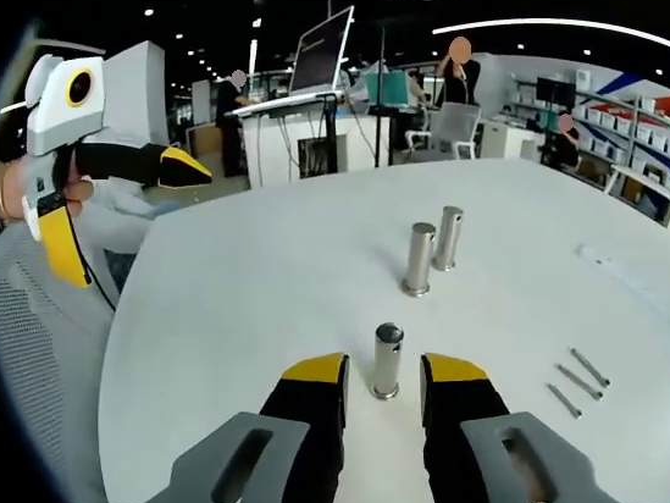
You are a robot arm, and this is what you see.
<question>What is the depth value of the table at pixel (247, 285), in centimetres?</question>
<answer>24.7 centimetres</answer>
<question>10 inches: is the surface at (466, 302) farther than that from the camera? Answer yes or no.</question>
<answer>No</answer>
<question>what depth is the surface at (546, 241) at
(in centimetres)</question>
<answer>27.7 centimetres</answer>
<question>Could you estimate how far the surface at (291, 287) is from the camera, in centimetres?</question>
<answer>24.1 centimetres</answer>
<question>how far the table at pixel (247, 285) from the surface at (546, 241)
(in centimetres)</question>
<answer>38.7 centimetres</answer>
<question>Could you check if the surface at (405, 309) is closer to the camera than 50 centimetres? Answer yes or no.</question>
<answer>Yes</answer>
